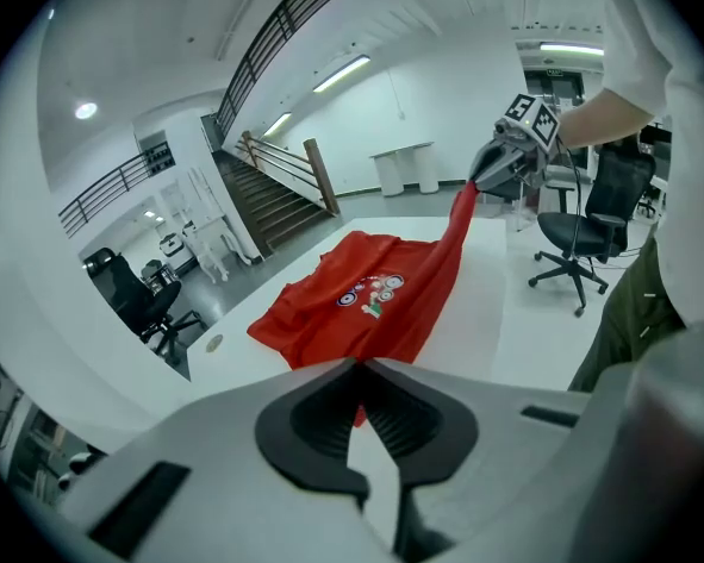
How distant is the red cloth at (385,293) from point (349,263) (feet)?
Answer: ~0.4 feet.
Depth of point (282,201) from the viewer (feet)?
Answer: ~9.8 feet.
How far does the camera sit from the red cloth at (385,293) (feet)?
Answer: ~1.1 feet.
So how far away from us is point (494,207) in this picture (feet)?
Answer: ~6.8 feet.
